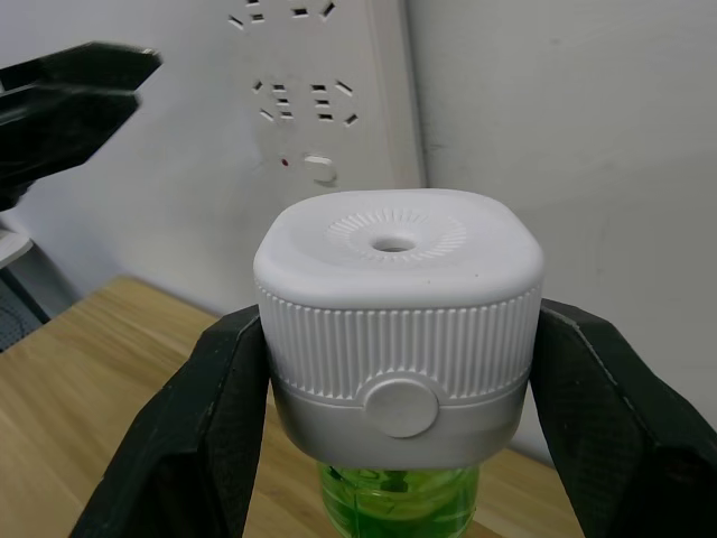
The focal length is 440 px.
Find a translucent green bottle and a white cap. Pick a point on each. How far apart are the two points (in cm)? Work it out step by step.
Translucent green bottle: at (370, 503), depth ≈ 9.5 cm
White cap: at (399, 296), depth ≈ 7.0 cm
Difference in the image plane ≈ 4.7 cm
Depth difference = 9.5 - 7.0 = 2.5 cm
Straight-line distance = √(difference in the image plane² + depth difference²) = √(4.7² + 2.5²) = 5.3 cm
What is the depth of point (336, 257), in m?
0.081
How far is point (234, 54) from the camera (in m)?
0.203
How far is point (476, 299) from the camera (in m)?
0.070
